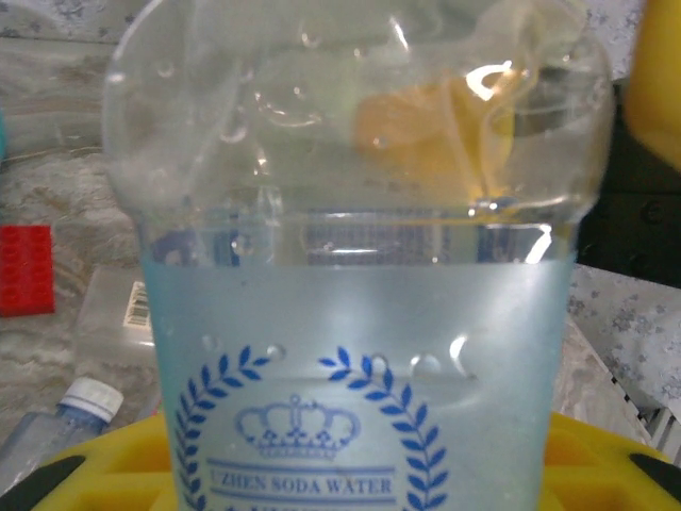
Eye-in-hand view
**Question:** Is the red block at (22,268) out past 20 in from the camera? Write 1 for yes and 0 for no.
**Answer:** 0

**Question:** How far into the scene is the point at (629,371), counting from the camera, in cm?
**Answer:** Roughly 64 cm from the viewpoint.

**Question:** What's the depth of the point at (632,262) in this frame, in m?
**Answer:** 0.12 m or so.

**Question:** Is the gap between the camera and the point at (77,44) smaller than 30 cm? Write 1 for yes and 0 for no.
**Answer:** 0

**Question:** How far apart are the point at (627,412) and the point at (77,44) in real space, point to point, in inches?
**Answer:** It's about 32 in.

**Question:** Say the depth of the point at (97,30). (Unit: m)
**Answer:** That's 0.45 m.

